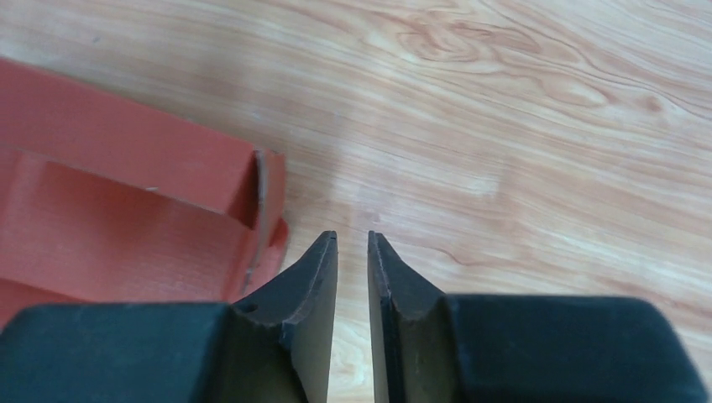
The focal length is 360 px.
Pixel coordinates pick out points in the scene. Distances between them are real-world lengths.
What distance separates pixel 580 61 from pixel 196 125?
212mm

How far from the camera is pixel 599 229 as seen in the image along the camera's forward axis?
218mm

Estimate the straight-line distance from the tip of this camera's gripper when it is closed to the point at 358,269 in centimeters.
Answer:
5.8

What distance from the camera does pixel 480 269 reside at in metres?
0.21

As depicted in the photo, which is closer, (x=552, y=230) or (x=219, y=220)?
(x=219, y=220)

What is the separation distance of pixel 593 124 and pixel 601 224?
0.06 metres

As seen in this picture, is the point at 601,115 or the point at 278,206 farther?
the point at 601,115

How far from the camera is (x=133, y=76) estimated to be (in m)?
0.18

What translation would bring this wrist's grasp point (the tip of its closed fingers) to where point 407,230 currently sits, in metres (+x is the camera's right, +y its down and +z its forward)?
(0.037, -0.001, 0.054)

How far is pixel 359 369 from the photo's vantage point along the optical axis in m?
0.21

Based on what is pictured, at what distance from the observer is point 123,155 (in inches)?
4.09

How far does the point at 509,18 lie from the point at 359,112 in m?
0.10

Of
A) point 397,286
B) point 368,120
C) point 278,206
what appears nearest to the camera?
point 397,286

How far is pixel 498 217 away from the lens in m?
0.21

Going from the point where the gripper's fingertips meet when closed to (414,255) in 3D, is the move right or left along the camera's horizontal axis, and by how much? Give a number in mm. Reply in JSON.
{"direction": "right", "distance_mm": 41}

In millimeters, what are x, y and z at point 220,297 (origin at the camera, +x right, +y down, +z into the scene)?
(-71, 53, 192)

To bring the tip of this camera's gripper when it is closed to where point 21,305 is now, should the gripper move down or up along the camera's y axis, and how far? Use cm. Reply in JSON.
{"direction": "down", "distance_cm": 3.5}

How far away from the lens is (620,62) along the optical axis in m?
0.21

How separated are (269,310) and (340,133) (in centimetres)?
13.4

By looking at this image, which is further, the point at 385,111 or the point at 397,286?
the point at 385,111

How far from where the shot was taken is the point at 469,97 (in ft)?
0.66

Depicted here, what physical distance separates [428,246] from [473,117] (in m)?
0.08

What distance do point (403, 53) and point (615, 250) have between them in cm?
17.7

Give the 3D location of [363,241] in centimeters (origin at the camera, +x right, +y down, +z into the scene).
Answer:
(0.6, 2.3, 20.1)

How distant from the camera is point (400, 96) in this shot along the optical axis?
19.6 cm

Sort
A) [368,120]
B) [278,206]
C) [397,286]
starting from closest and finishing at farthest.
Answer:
[397,286]
[278,206]
[368,120]

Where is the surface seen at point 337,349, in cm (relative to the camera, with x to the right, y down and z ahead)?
(-0.8, 8.6, 20.5)
